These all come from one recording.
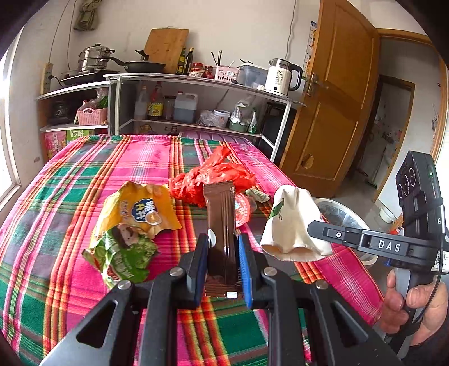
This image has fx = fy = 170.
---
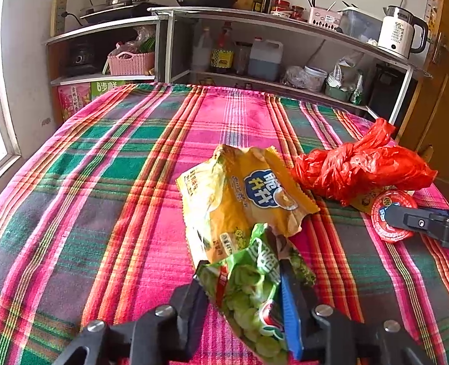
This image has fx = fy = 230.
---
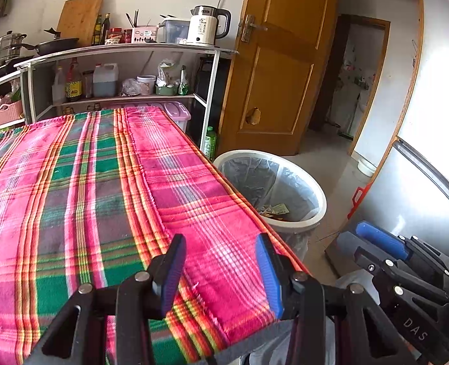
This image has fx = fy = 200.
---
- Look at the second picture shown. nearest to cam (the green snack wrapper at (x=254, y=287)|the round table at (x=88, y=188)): The green snack wrapper.
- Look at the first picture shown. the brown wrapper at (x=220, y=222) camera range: 11.9 cm.
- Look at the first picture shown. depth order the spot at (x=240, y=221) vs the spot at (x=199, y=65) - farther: The spot at (x=199, y=65).
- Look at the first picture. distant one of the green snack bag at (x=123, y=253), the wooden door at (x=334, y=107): The wooden door.
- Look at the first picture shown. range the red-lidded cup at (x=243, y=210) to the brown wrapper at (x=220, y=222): 10.2 cm.
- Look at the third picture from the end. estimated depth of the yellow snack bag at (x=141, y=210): 19.9 cm.
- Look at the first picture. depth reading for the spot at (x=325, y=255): 15.9 cm.
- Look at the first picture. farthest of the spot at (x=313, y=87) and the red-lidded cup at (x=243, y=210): The spot at (x=313, y=87).
